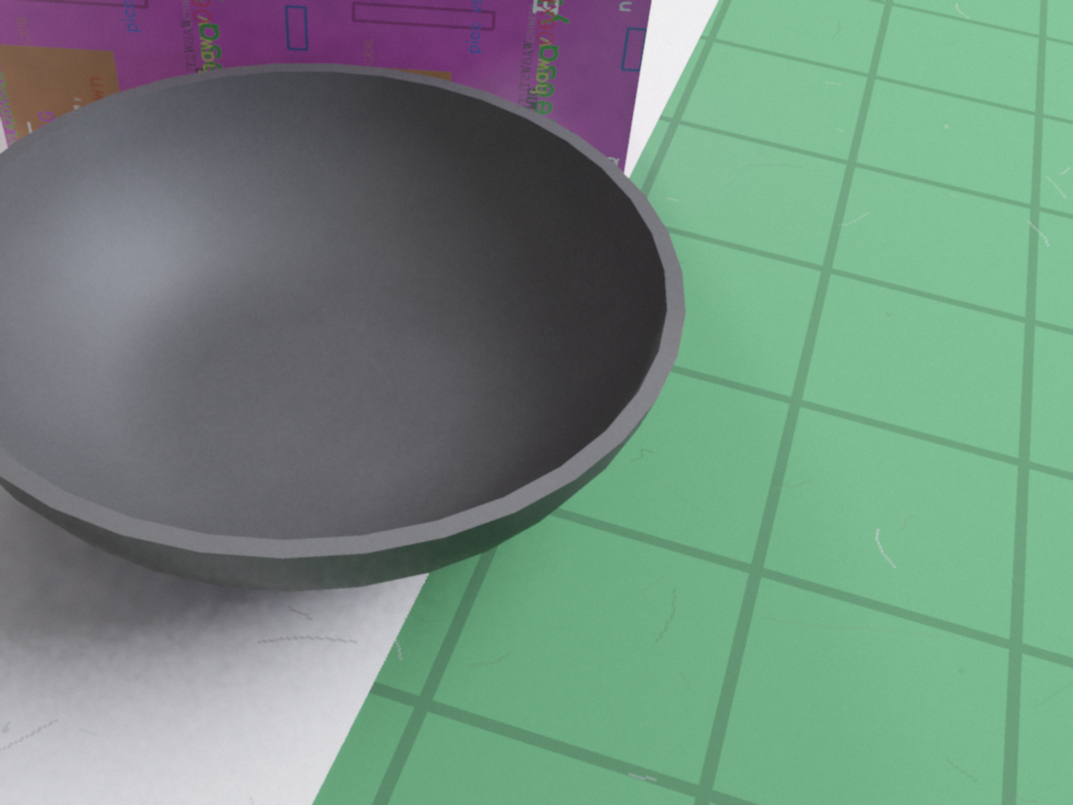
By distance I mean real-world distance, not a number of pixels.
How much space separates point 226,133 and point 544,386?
0.080 m

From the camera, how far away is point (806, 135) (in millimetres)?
313

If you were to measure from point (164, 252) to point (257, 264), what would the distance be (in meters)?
0.018

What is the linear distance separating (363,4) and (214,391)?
0.080 meters

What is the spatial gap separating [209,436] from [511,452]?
0.052 meters

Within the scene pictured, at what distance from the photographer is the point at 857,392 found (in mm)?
250

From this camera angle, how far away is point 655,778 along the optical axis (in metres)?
0.187

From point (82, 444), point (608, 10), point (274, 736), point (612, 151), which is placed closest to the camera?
point (274, 736)

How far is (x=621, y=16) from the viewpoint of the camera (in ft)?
0.824

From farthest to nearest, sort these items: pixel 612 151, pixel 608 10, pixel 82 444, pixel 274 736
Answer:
pixel 612 151
pixel 608 10
pixel 82 444
pixel 274 736

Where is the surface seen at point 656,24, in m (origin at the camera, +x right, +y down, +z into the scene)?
(0.032, -0.101, 0.345)

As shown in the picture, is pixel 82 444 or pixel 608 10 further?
pixel 608 10

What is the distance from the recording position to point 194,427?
222 mm

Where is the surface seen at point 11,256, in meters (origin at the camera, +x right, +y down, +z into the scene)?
(-0.089, -0.025, 0.219)

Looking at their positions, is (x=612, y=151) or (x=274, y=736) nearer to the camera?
(x=274, y=736)

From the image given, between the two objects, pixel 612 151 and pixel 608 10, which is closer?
pixel 608 10

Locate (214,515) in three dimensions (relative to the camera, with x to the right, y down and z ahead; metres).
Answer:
(-0.052, 0.018, 0.209)

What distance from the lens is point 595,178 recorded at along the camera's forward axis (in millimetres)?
235

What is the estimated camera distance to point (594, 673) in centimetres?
19.9

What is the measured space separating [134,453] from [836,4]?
0.243 meters

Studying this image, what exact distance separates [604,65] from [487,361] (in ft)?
0.219

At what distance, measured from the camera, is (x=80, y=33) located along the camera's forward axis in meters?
0.250

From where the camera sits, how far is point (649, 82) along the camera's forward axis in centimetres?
32.4
